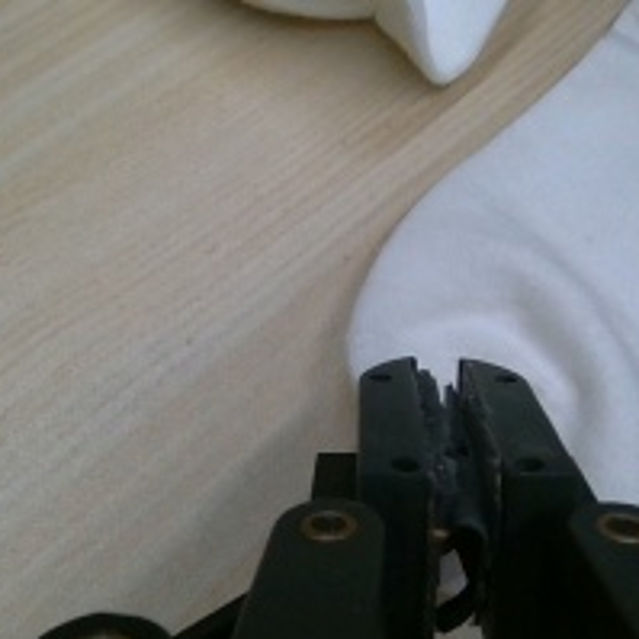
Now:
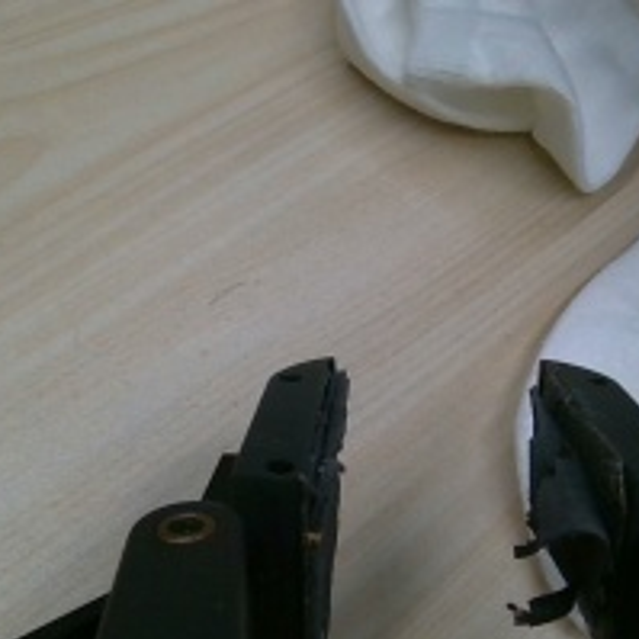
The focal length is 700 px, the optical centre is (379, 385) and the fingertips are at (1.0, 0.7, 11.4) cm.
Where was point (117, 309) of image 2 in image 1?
out of view
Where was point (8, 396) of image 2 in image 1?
out of view
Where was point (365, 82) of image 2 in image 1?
out of view
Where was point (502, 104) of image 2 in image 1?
out of view
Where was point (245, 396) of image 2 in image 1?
[26, 352]
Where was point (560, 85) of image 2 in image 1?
out of view
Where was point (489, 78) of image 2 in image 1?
out of view
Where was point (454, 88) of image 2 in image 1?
out of view
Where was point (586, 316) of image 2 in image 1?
[429, 219]
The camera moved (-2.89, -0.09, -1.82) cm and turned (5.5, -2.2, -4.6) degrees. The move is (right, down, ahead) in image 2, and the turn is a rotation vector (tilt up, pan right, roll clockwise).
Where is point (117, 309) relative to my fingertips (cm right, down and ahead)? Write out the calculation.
Match in image 1: out of view, so can't triangulate
Depth by eye ~ 14.4 cm
Right of the camera = (x - centre x) * depth / focal length = (117 - 379) * 14.4 / 700 = -5.4 cm
Down from the camera = (y - centre y) * depth / focal length = (309 - 385) * 14.4 / 700 = -1.6 cm
From the fingertips = (right, down, depth) - fingertips = (-5.4, -1.6, 14.4) - (1.0, 0.7, 11.4) = (-6.4, -2.3, 3.0) cm
Would closing now pinch that exact spot? no
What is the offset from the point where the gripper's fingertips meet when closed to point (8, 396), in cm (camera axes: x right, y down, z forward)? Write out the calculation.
Match in image 1: out of view, so can't triangulate
Depth by eye ~ 13.1 cm
Right of the camera = (x - centre x) * depth / focal length = (8 - 379) * 13.1 / 700 = -6.9 cm
Down from the camera = (y - centre y) * depth / focal length = (396 - 385) * 13.1 / 700 = 0.2 cm
From the fingertips = (right, down, depth) - fingertips = (-6.9, 0.2, 13.1) - (1.0, 0.7, 11.4) = (-7.9, -0.5, 1.7) cm
Would closing now pinch that exact spot? no
